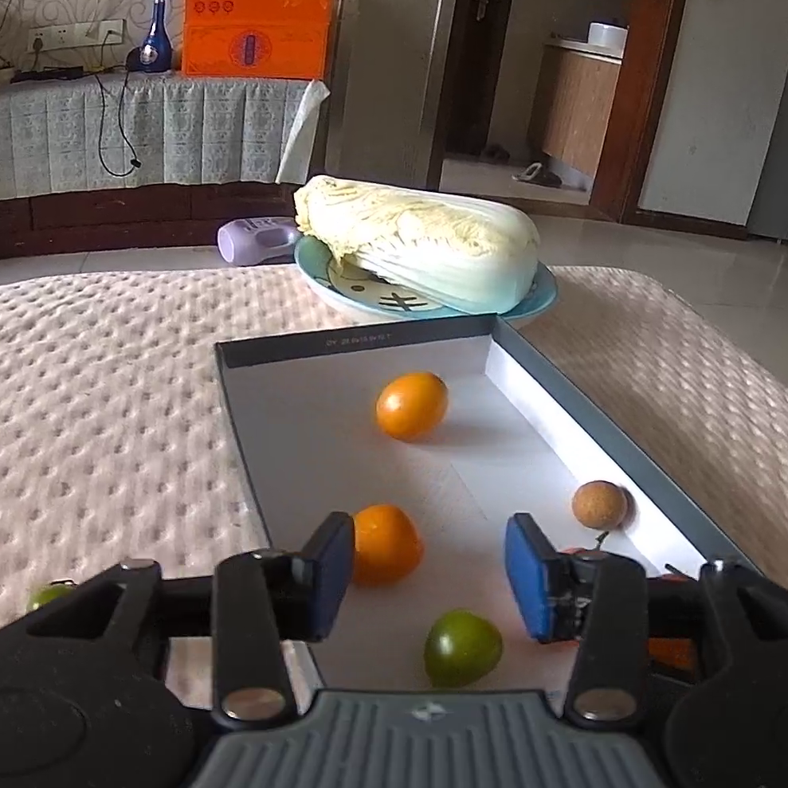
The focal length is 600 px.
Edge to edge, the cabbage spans 7cm.
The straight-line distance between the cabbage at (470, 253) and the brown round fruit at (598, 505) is 20cm.
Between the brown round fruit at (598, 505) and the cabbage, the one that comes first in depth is the brown round fruit.
